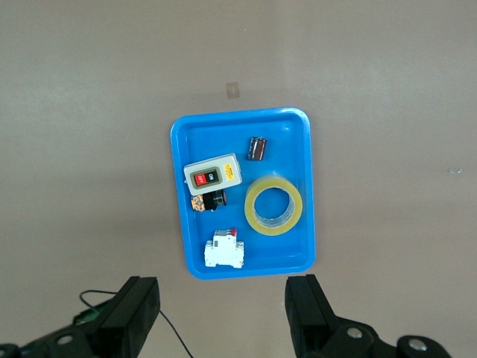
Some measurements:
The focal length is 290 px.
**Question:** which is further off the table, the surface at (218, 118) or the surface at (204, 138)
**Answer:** surface at (218, 118)

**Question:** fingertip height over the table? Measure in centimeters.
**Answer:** 42.6

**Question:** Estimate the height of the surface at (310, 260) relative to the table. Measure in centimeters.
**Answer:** 2.8

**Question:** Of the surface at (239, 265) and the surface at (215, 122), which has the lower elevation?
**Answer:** surface at (215, 122)

